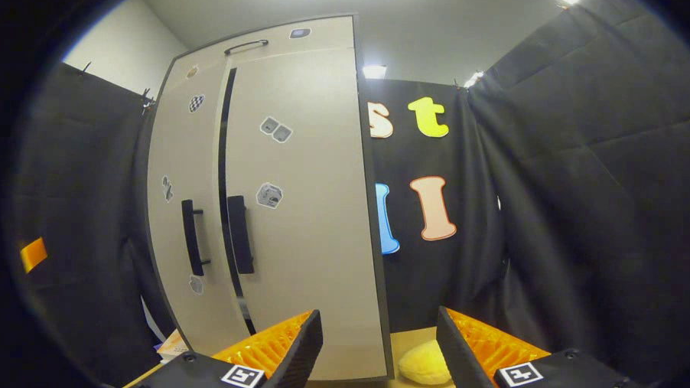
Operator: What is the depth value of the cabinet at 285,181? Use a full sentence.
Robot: The distance between the lens and the cabinet at 285,181 is 14.5 inches.
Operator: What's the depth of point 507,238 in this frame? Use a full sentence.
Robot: From where the picture was taken, point 507,238 is about 36.7 inches away.
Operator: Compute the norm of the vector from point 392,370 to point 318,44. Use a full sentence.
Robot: From point 392,370 to point 318,44 it is 30.4 inches.
